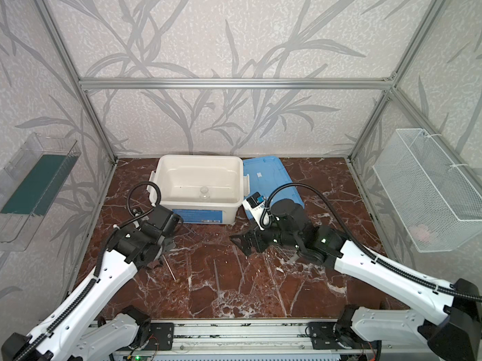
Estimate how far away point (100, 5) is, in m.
0.785
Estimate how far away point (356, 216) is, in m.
1.033
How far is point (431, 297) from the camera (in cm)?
42.0
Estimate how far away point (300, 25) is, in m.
0.838
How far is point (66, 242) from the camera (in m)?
0.922
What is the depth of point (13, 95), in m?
0.692
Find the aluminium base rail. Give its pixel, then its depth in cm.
(288, 337), 78.6 cm
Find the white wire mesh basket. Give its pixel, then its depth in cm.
(440, 207), 64.2 cm
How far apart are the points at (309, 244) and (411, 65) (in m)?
0.810
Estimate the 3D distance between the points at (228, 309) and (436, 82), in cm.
98.6
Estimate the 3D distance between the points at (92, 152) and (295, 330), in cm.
104.8
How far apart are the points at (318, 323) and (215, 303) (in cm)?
32.3
